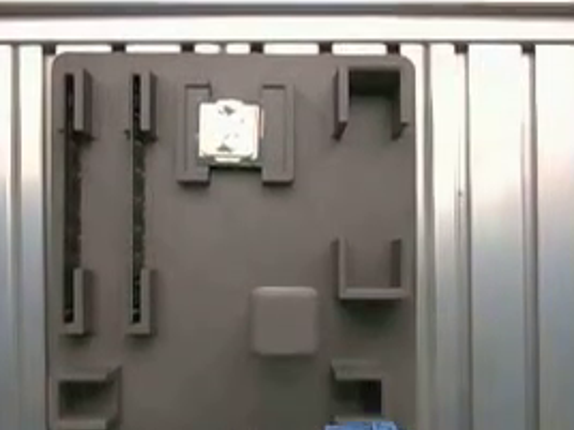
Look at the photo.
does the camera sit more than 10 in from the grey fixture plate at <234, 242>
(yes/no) Yes
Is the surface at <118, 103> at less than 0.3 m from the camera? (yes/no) No
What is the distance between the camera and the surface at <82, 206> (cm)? 48.3
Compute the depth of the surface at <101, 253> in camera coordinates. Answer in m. 0.480
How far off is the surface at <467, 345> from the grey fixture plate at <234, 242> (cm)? 14.8
